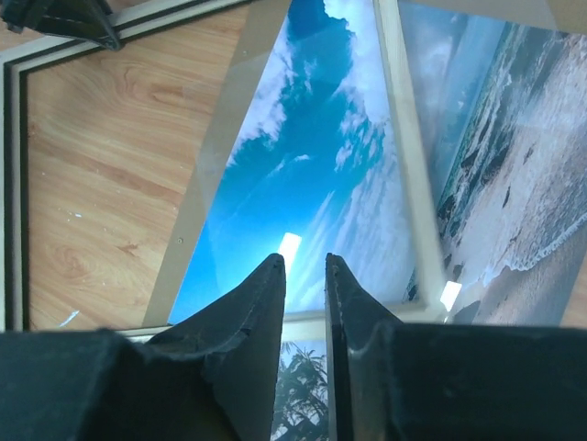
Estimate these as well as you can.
Operator: Compute the depth of the point at (x=505, y=252) in camera coordinates.
Robot: 0.289 m
Operator: The point at (x=534, y=302) or the point at (x=390, y=73): which one is nearer the camera?
Robot: the point at (x=534, y=302)
Operator: How far into the scene is the point at (x=66, y=194), counting from the camera?
Robot: 0.431 m
